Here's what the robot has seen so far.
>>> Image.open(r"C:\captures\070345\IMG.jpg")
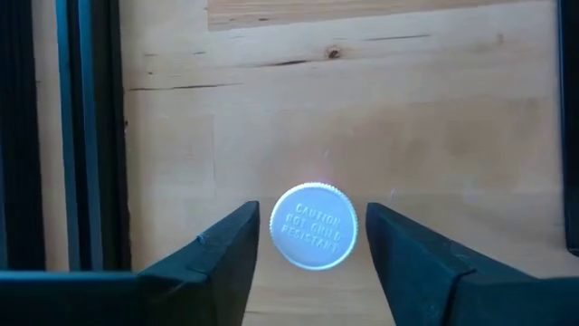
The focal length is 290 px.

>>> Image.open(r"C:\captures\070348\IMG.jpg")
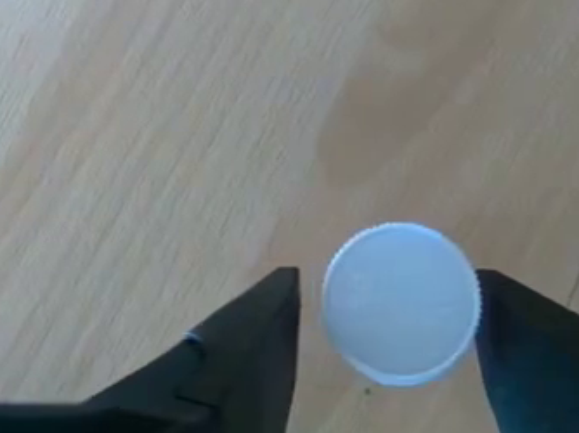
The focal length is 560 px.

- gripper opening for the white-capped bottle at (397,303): 0.026m
